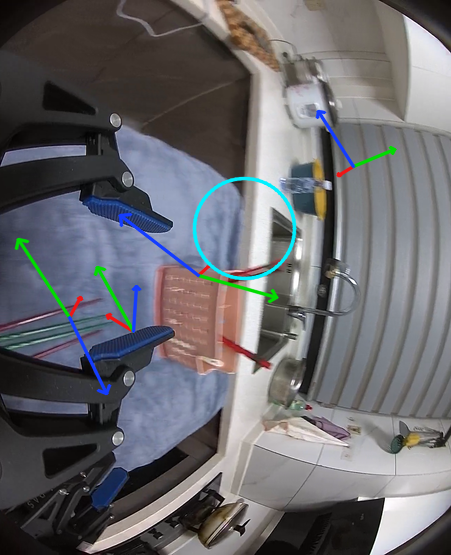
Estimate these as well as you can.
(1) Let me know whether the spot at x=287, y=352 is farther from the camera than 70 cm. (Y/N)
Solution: Y
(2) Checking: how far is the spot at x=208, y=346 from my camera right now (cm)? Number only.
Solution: 32.1
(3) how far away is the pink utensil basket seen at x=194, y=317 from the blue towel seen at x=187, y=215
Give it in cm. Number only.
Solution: 21.7
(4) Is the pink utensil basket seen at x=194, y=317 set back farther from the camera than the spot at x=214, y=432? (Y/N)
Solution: N
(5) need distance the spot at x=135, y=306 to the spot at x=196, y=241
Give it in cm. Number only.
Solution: 19.7
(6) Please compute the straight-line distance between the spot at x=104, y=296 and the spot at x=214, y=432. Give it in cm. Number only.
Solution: 70.7
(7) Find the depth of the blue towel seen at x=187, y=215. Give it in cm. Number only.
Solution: 42.8
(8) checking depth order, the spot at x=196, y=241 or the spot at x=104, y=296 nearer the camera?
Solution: spot at x=104, y=296
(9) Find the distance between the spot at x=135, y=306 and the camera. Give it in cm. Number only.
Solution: 34.2
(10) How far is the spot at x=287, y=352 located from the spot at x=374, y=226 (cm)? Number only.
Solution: 81.1
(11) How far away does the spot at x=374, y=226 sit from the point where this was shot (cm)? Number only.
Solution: 87.6
